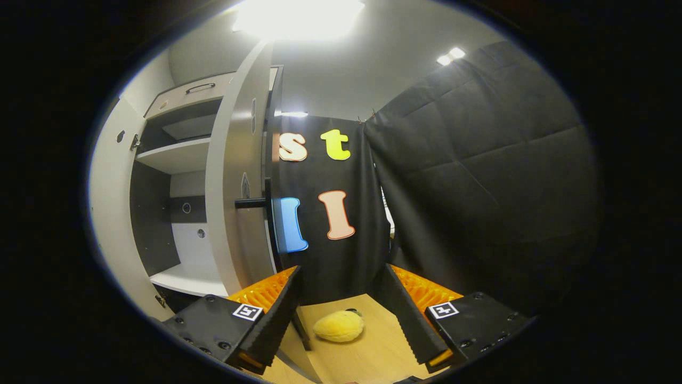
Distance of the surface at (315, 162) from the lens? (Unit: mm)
1015 millimeters.
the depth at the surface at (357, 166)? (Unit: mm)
1110 millimeters.
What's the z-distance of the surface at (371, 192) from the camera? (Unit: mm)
1069 millimeters.
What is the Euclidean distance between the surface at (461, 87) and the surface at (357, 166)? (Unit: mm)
854 millimeters.
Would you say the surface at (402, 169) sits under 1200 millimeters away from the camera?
Yes.
